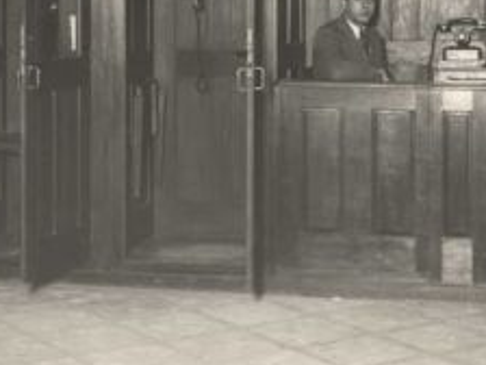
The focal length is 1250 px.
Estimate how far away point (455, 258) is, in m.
6.031
